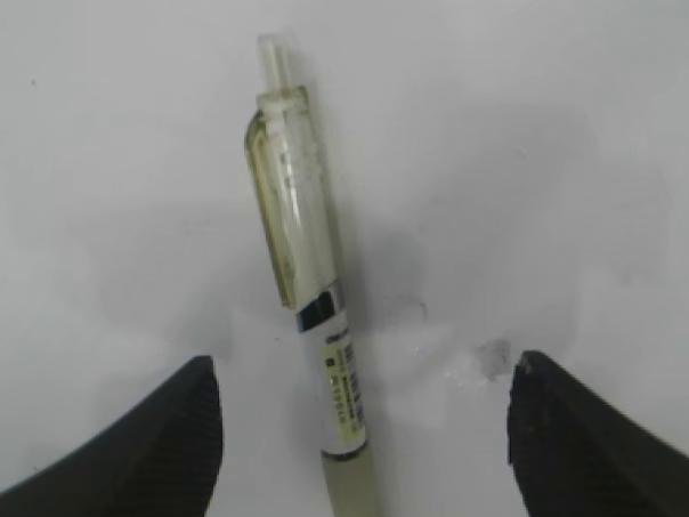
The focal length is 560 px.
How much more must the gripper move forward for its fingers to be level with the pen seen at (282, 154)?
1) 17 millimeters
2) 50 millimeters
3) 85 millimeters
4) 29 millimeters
1
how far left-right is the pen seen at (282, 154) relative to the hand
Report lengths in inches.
left: 0.6 inches
